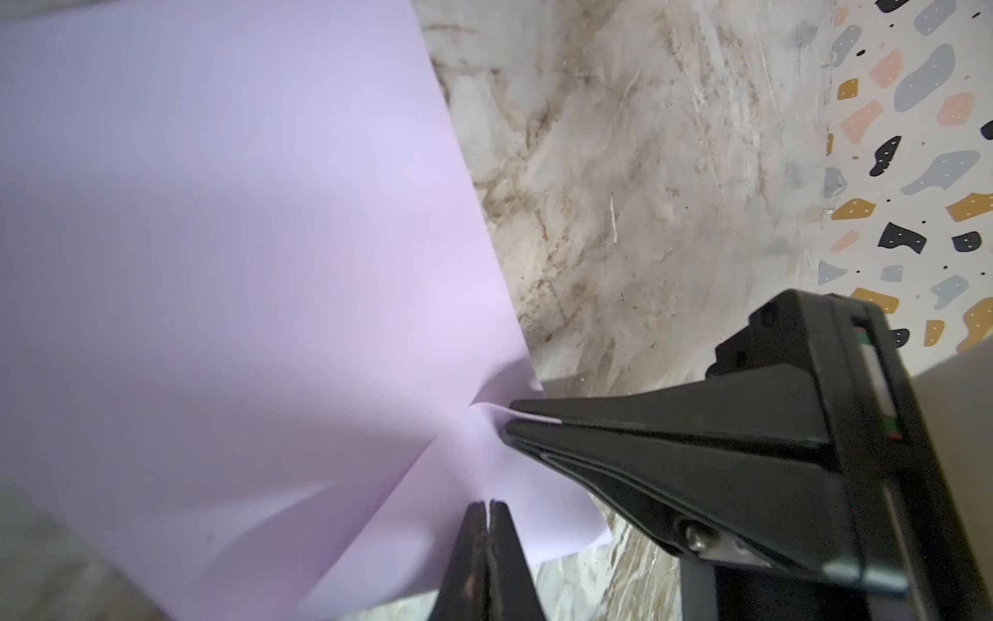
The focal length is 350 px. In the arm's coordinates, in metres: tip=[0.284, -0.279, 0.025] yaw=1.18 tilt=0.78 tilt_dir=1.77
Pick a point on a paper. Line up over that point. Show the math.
Paper: pixel (264, 348)
Spot straight below the gripper: (456, 505)
Error right in the image ≈ -0.048 m
Error up in the image ≈ 0.048 m
Image right, in the arm's axes = (cos(yaw), sin(yaw)) = (cos(1.18), sin(1.18)) = (0.381, 0.925)
Image up, in the arm's axes = (-sin(yaw), cos(yaw)) = (-0.925, 0.381)
Move = error right × image right + error up × image up = -0.048 × (0.381, 0.925) + 0.048 × (-0.925, 0.381) = (-0.063, -0.026) m
Goal = tip + move = (0.284, -0.279) + (-0.063, -0.026) = (0.221, -0.305) m
Length of the move = √((-0.063)² + (-0.026)²) = 0.068 m
Lined up already (within 0.02 m)? 0.068 ≥ 0.02, so no
